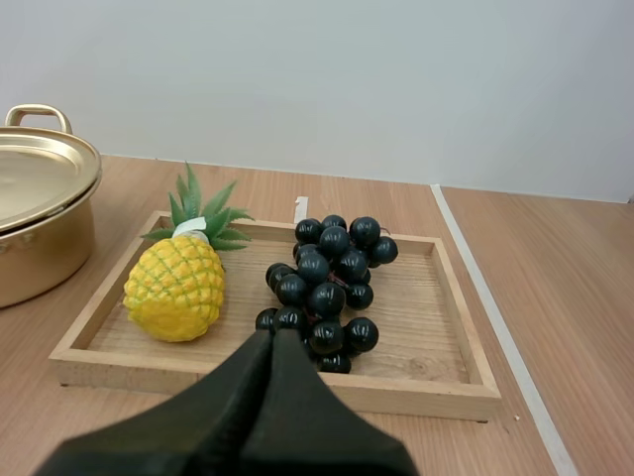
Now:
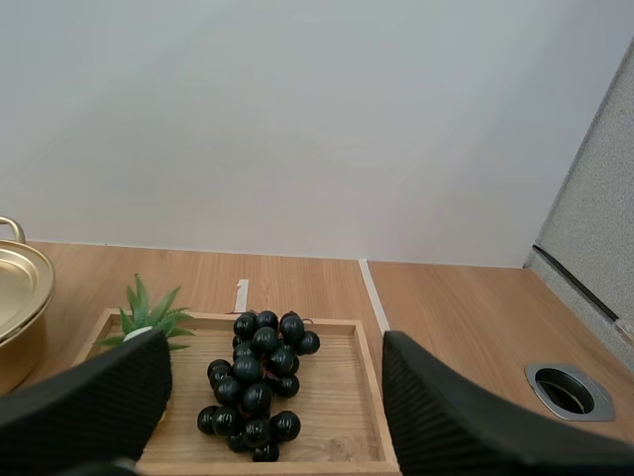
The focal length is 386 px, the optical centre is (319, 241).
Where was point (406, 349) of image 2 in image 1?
on the gripper
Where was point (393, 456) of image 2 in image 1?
[492, 381]
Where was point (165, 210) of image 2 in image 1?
[219, 119]
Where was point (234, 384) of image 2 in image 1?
[299, 282]
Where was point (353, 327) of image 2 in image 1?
[431, 245]
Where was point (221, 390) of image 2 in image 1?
[284, 288]
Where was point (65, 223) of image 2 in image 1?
[115, 133]
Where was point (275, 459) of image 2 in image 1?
[347, 372]
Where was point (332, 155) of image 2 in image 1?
[410, 50]
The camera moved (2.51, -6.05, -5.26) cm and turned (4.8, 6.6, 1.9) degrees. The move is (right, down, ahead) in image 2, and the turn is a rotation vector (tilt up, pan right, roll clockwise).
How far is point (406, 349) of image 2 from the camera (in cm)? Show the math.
Match in image 1: it moves with the camera, so can't triangulate
Estimated depth ≈ 9.8 cm
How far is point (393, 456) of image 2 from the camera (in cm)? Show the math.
Match in image 1: (492, 381)
Lens distortion: small
Corrected for the turn = (492, 381) rotated by (-4.8, -6.6, -1.9) degrees = (451, 406)
Disparity in x = 451 − 393 = 58 px
Pixels from centre = 451 − 319 = 132 px
Depth = (focal length × move right − pixels from centre × move ahead) ÷ disparity = (386 × 2.51 − 132 × (-5.26)) ÷ 58 = (968.86 − (-694.32)) ÷ 58 = 1663.18 ÷ 58 = 28.7 cm
